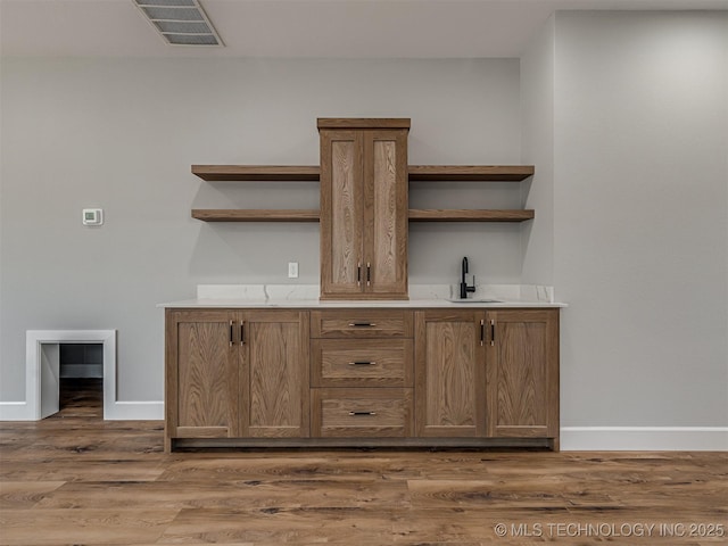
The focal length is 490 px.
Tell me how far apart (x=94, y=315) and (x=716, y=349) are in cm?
413

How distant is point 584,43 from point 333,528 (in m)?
2.99

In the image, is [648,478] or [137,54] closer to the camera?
[648,478]

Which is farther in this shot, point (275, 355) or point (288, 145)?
point (288, 145)

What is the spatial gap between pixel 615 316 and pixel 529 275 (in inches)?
24.5

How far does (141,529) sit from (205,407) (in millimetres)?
920

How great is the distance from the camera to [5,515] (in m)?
2.12

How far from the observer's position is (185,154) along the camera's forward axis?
357cm

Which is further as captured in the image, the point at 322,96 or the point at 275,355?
the point at 322,96

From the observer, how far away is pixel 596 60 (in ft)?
9.71

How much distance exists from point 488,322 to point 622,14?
202cm

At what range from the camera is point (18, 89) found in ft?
11.7

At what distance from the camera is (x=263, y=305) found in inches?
113

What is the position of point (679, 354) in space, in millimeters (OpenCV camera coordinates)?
(1896, 488, 2939)

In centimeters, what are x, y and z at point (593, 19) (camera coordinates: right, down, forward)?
(138, -153, 296)

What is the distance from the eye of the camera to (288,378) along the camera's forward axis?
290 cm

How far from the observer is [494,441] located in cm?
299

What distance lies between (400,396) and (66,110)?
3133 millimetres

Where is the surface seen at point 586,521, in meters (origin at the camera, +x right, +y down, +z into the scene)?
(0.94, 1.05, 2.07)

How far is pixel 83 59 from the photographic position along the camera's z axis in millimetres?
3566

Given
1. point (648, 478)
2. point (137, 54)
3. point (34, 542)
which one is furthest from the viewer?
point (137, 54)

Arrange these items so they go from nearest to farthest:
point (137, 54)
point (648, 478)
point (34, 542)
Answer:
point (34, 542) < point (648, 478) < point (137, 54)

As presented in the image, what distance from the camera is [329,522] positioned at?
2.06 metres
